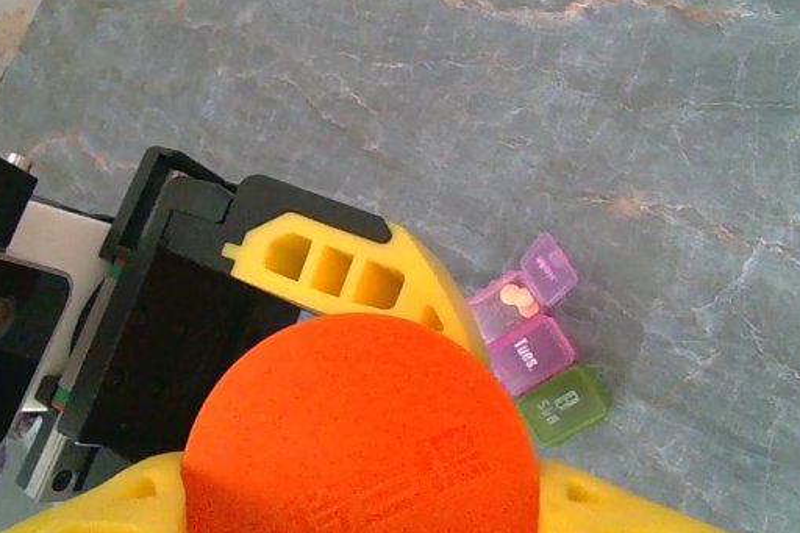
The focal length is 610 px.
To bring the containers seen at (536, 343) to the orange cap seen at (361, 475), should the robot move it toward the left or the right side of the image?
left
Should the gripper be moved down or up in the picture so that it moves away from the orange cap seen at (361, 475)?
down
Against the containers seen at (536, 343), is the orange cap seen at (361, 475) nearer to or farther from the camera? Reply closer or farther.
closer
